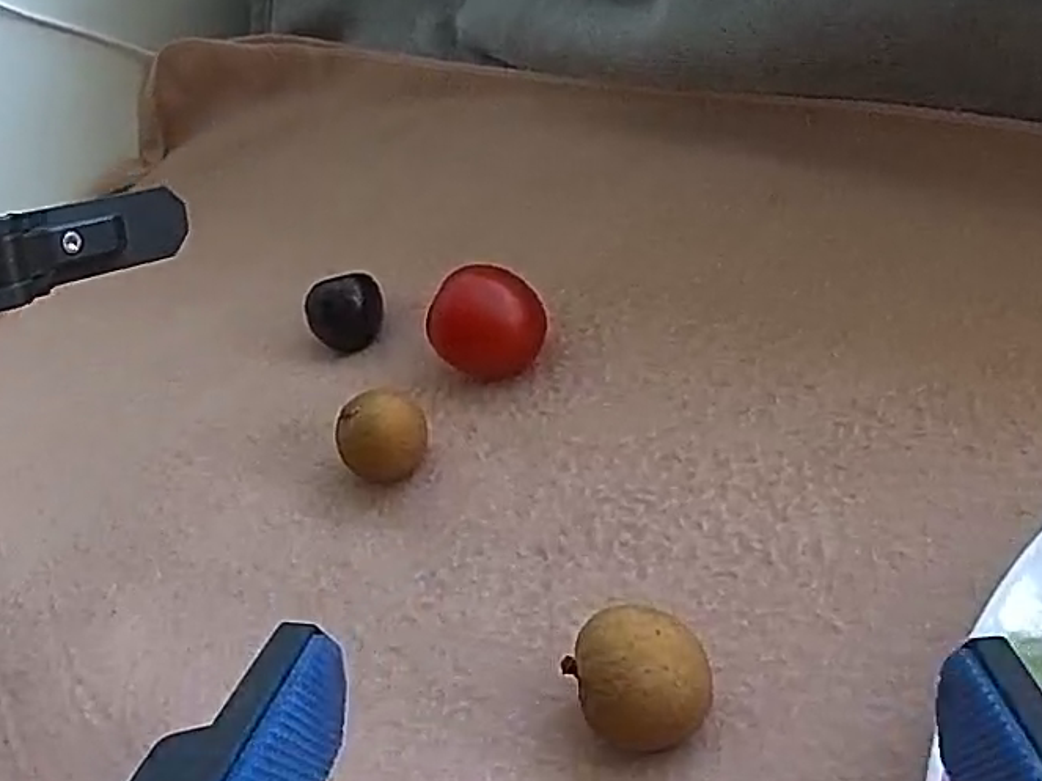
[INFO] the small brown fruit at column 638, row 665 aperture needed (mm): 27
[INFO] required jaw opening for the cherry tomato at column 481, row 326 (mm): 33
[INFO] dist the dark fruit at column 341, row 311 to the cherry tomato at column 481, row 326 (mm): 56
